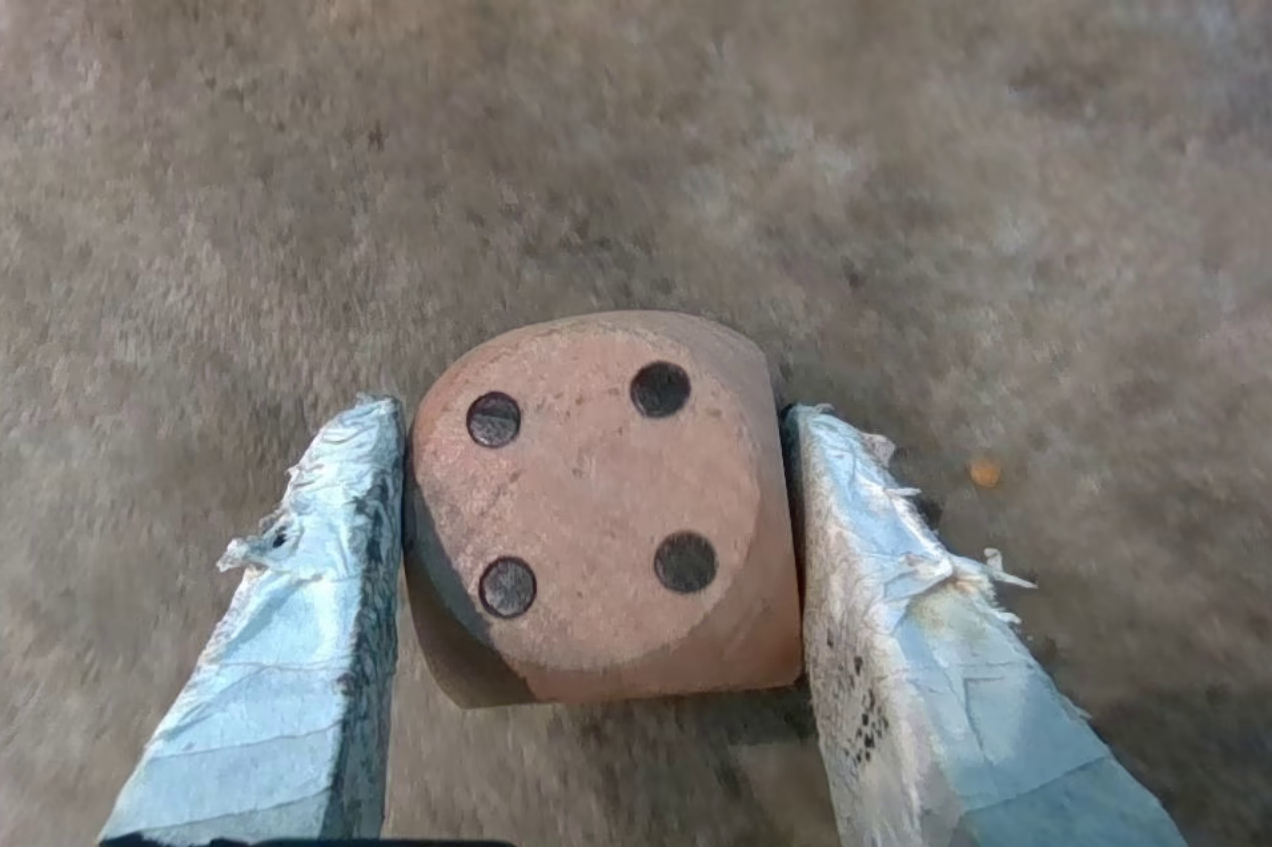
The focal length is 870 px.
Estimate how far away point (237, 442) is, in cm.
17.7
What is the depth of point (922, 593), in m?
0.091
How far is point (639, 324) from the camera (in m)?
0.121
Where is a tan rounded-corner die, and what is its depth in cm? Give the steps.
Position in the image: (605, 512)
Opposite edges: (583, 316), (616, 700)
Apparent size = √((616 - 583)² + (700 - 316)²) = 385 px
True size ≈ 5.3 cm
Distance = focal length · true size / apparent size = 870 · 5.3 / 385 = 12.0 cm
